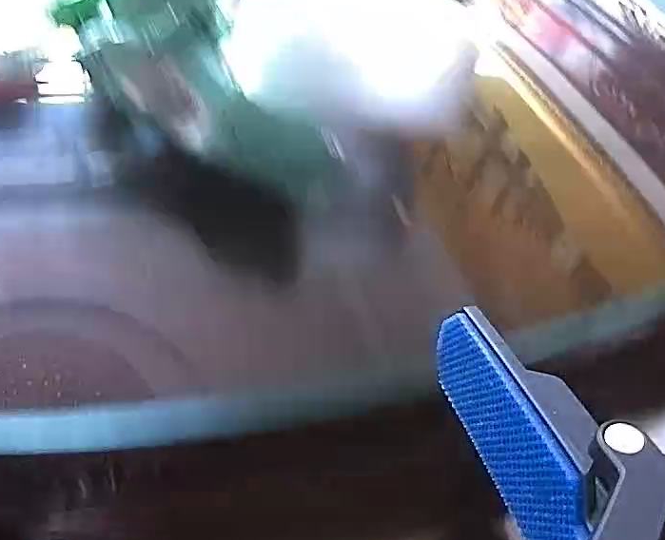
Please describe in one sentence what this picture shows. The picture shows a blurred, close view of a curved, light-blue edge with indistinct green, dark and golden-brown shapes beyond it, and a gripper finger with a blue textured pad at the lower right.
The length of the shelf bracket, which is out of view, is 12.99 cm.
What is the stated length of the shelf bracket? 12.99 cm
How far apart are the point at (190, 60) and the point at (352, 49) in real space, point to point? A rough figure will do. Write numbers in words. six centimetres
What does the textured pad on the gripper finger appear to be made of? It appears to be made of a rubbery or plastic material.
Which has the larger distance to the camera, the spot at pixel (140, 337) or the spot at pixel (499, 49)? the spot at pixel (499, 49)
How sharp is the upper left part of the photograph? Heavily blurred
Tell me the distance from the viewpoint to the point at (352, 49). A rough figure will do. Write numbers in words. nineteen centimetres
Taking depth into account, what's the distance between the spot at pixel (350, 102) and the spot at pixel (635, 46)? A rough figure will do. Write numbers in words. thirty-four centimetres
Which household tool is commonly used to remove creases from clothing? A clothes iron
